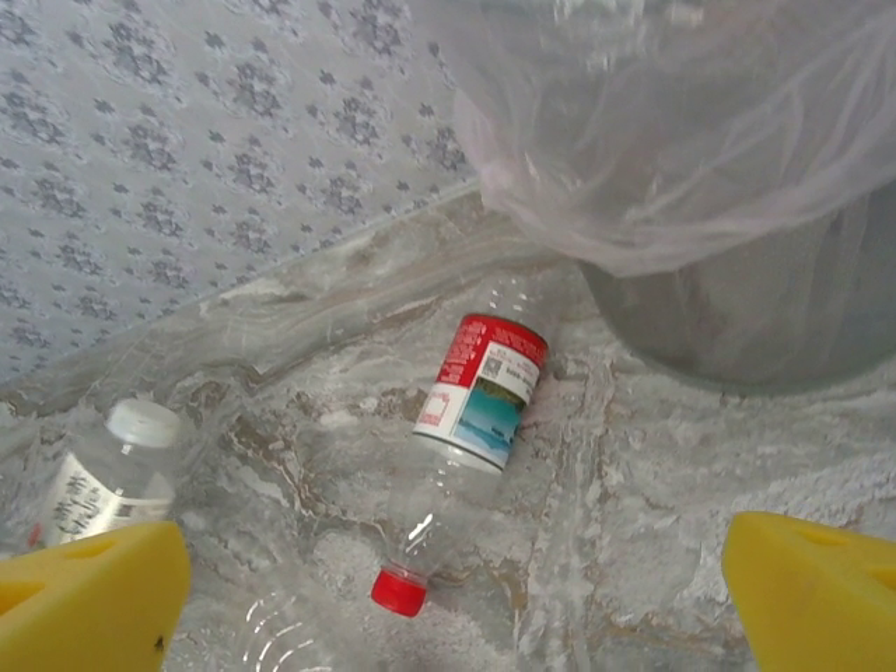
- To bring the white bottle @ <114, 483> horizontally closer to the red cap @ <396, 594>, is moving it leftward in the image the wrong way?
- yes
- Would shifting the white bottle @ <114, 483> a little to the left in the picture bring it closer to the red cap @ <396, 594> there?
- no
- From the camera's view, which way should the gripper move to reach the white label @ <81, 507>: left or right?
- left
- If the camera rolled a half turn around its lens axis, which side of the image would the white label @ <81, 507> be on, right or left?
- right
